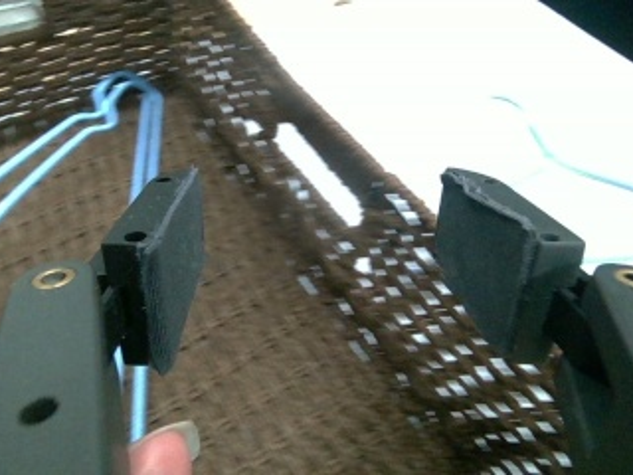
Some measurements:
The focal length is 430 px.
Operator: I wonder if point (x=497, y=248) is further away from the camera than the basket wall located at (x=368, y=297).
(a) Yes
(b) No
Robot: b
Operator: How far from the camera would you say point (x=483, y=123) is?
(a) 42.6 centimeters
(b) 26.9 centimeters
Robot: a
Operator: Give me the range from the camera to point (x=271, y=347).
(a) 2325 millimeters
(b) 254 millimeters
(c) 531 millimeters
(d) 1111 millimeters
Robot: b
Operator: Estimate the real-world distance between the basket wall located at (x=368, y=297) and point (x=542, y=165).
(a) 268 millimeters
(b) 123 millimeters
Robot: a
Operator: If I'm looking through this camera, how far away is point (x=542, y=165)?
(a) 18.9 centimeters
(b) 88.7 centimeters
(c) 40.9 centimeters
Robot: c
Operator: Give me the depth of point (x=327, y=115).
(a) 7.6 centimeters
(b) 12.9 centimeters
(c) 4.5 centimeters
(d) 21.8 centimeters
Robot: d
